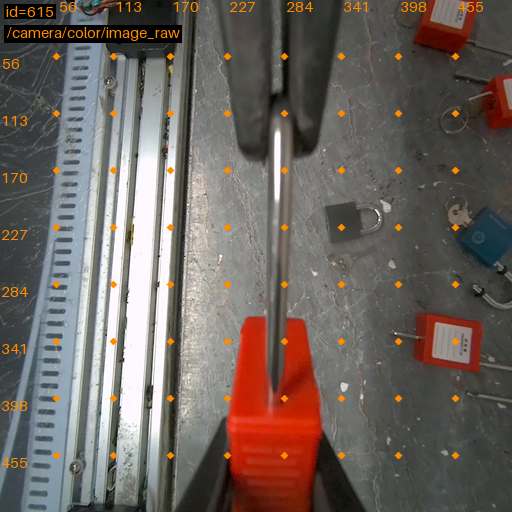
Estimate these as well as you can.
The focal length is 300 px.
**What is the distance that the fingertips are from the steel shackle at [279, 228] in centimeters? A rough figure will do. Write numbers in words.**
Seven centimetres.

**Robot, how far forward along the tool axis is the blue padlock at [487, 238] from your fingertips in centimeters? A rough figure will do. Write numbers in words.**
Eighteen centimetres.

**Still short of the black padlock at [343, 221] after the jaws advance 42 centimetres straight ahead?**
No.

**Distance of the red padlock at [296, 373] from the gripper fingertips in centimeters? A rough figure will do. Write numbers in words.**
Three centimetres.

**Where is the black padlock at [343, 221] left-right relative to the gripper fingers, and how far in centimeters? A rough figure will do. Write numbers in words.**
Right seven centimetres.

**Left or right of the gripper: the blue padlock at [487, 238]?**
Right.

